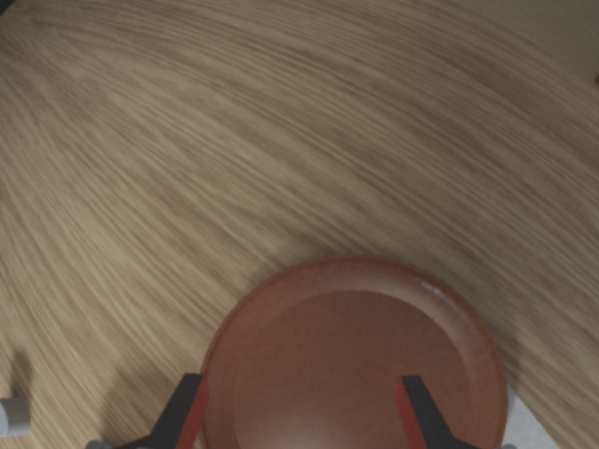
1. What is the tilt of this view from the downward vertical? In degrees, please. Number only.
22
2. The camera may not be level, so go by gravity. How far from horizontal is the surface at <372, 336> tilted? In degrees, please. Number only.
0
